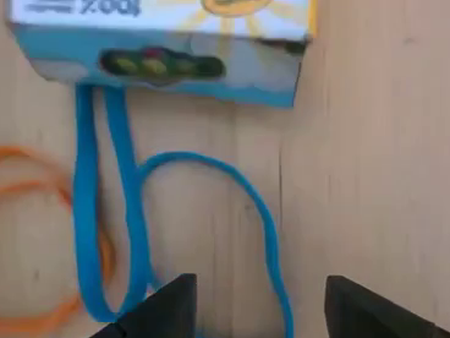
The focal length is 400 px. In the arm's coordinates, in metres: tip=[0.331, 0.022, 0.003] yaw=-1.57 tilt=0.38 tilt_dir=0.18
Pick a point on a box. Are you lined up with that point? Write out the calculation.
Box: at (217, 48)
Spot straight below the gripper: (269, 282)
Offset right in the picture ≈ -0.013 m
Offset up in the picture ≈ 0.060 m
Picture right, in the arm's axes = (cos(yaw), sin(yaw)) = (cos(-1.57), sin(-1.57)) = (0.001, -1.000)
Picture up, in the arm's axes = (-sin(yaw), cos(yaw)) = (1.000, 0.001)
Move = offset right × picture right + offset up × picture up = -0.013 × (0.001, -1.000) + 0.060 × (1.000, 0.001) = (0.060, 0.013) m
Target = tip + move = (0.331, 0.022) + (0.060, 0.013) = (0.391, 0.035) m
Distance to move = √(0.060² + 0.013²) = 0.061 m
Lined up (within 0.02 m)? 0.061 ≥ 0.02, so no
